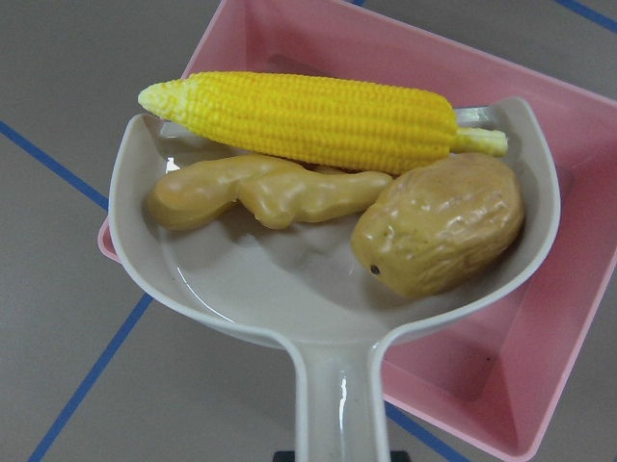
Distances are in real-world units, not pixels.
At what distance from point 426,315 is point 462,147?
8.3 cm

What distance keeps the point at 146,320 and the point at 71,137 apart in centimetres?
19.8

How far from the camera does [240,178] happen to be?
21.9cm

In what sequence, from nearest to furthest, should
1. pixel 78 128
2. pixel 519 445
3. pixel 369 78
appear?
pixel 519 445 → pixel 369 78 → pixel 78 128

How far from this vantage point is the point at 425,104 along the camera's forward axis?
0.21 m

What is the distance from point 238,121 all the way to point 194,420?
29.5 cm

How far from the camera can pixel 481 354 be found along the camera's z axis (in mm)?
374

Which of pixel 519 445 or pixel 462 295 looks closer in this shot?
pixel 462 295

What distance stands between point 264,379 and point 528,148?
289mm

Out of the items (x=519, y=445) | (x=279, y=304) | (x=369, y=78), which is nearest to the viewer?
(x=279, y=304)

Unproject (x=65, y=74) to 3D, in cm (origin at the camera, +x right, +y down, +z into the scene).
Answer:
(-24.8, -16.2, 45.4)

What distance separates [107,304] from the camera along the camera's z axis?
424 millimetres

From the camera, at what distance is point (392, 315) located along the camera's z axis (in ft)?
0.66

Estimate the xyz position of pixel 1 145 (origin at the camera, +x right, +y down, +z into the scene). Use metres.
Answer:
(-0.313, -0.090, 0.455)

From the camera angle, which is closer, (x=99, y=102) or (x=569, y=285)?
(x=569, y=285)

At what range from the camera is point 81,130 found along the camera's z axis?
44.6cm

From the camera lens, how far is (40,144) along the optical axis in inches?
17.70

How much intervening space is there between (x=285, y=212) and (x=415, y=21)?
29.8 cm

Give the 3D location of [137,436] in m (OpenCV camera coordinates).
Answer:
(-0.156, 0.185, 0.407)

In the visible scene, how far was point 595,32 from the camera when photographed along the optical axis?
1.299 feet

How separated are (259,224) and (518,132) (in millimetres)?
137

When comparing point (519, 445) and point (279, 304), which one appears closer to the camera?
point (279, 304)

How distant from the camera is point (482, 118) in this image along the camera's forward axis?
0.23 meters
